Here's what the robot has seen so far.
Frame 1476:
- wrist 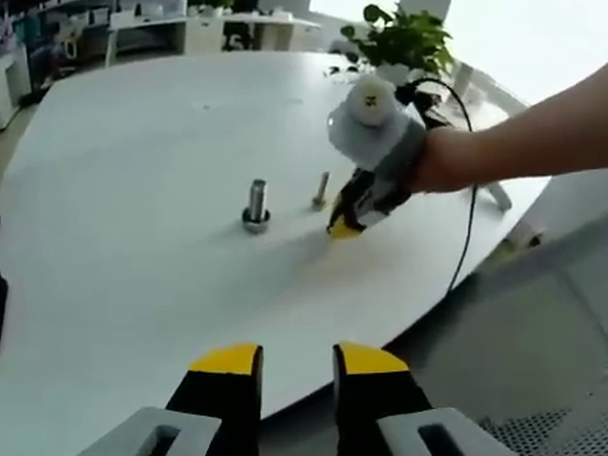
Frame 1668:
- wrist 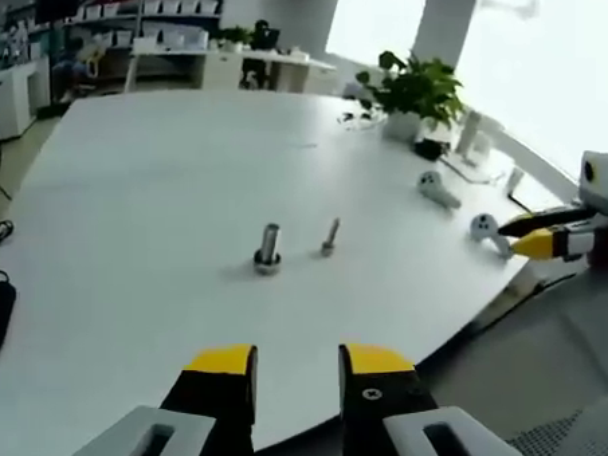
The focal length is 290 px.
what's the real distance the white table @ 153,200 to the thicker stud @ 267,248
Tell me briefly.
The distance is about 9.1 inches.
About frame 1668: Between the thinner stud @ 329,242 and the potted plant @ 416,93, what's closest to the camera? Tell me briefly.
The closer one is the thinner stud.
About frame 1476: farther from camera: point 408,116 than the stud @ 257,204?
nope
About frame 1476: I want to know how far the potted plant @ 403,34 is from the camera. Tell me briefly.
30.2 inches, roughly.
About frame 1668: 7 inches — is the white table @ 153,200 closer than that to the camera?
nope
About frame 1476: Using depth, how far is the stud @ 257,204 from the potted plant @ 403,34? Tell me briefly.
Estimated: 34.1 inches.
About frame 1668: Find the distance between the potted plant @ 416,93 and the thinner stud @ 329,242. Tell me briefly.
About 30.4 inches, straight-line.
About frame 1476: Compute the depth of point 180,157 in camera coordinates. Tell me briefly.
It's about 17.1 inches away.
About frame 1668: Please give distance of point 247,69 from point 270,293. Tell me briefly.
Straight line: 148.2 inches.
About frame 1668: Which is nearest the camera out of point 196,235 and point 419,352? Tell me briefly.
Point 419,352 is closer to the camera.
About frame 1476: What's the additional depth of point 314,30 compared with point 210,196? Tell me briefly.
Depth difference is 96.2 inches.
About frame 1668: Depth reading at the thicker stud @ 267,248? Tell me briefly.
13.7 inches from the camera.
